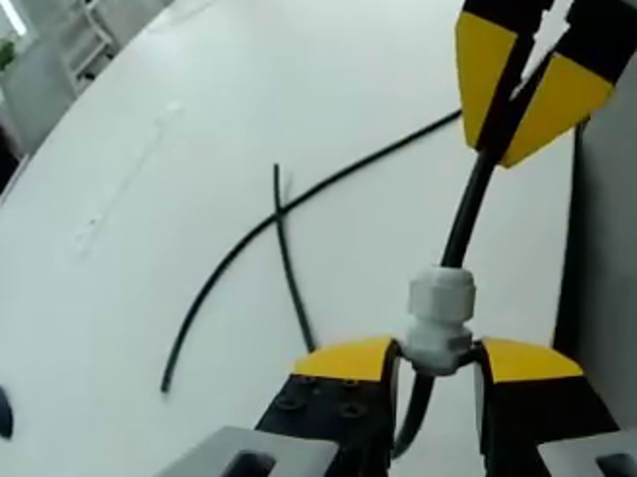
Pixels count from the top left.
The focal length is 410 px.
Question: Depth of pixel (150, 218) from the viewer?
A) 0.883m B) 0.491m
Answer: B) 0.491m

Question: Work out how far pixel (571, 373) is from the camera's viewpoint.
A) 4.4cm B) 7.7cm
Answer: B) 7.7cm

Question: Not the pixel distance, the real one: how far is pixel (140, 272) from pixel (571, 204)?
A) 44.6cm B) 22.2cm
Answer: A) 44.6cm

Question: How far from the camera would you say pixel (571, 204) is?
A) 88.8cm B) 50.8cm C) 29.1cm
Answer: C) 29.1cm

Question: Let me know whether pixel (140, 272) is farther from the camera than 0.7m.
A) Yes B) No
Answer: B) No

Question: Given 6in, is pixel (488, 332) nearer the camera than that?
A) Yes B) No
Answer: B) No

